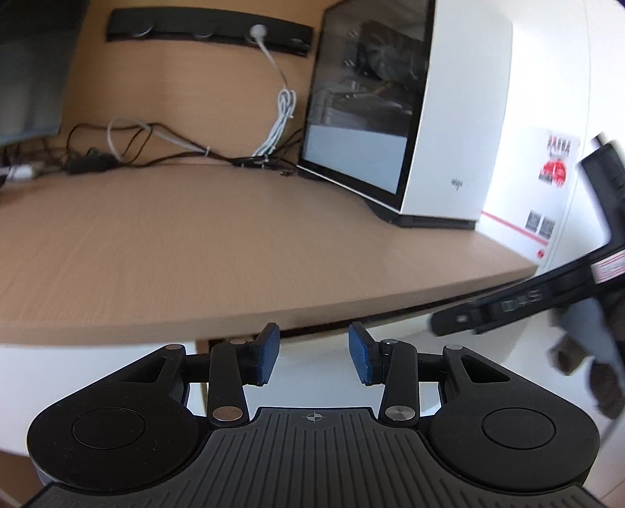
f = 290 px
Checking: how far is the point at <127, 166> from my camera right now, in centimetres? 48.1
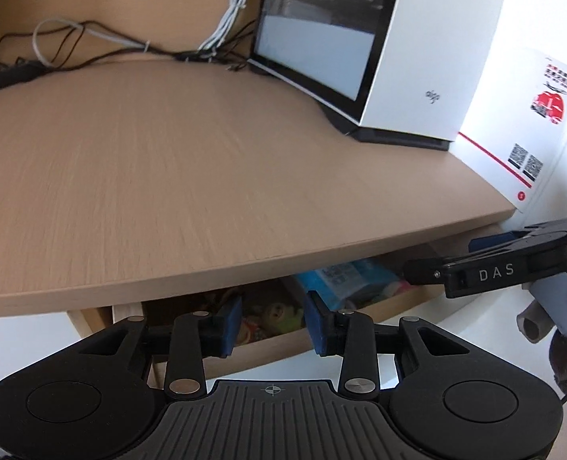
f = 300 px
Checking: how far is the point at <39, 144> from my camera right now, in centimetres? 18.6
